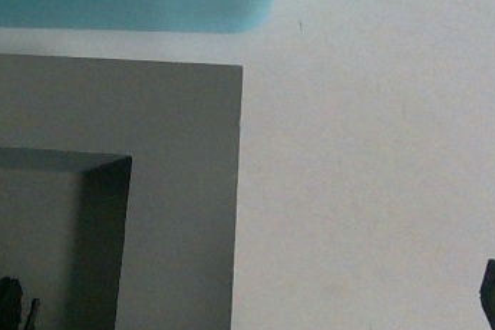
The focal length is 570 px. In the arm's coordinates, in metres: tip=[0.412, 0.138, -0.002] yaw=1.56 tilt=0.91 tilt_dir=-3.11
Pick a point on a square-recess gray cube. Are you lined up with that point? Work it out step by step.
Square-recess gray cube: at (170, 237)
Spot straight below the gripper: (227, 287)
Offset right in the image: about -0.010 m
Offset up in the image: about 0.010 m
Image right, in the arm's axes = (cos(yaw), sin(yaw)) = (cos(1.56), sin(1.56)) = (0.011, 1.000)
Image up, in the arm's axes = (-sin(yaw), cos(yaw)) = (-1.000, 0.011)
Move = offset right * image right + offset up * image up = -0.010 * (0.011, 1.000) + 0.010 * (-1.000, 0.011) = (-0.010, -0.010) m
New position = tip + move = (0.412, 0.138) + (-0.010, -0.010) = (0.402, 0.128) m
Length of the move = sqrt((-0.010)^2 + (-0.010)^2) = 0.014 m
Lined up (within 0.02 m)? 0.014 < 0.02, so yes
